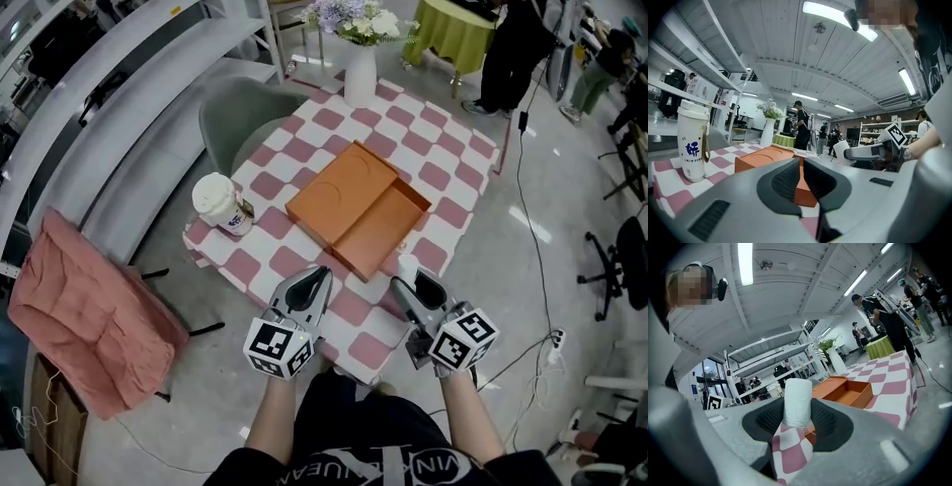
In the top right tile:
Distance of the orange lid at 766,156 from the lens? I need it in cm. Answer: About 25.8 centimetres from the camera.
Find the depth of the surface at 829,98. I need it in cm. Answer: Roughly 380.7 centimetres.
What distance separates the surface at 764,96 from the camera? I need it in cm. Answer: I'd say 443.2 centimetres.
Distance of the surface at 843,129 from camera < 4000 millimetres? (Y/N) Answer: N.
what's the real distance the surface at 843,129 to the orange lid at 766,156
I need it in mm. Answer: ~5751 millimetres
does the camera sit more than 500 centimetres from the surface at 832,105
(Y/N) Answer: N.
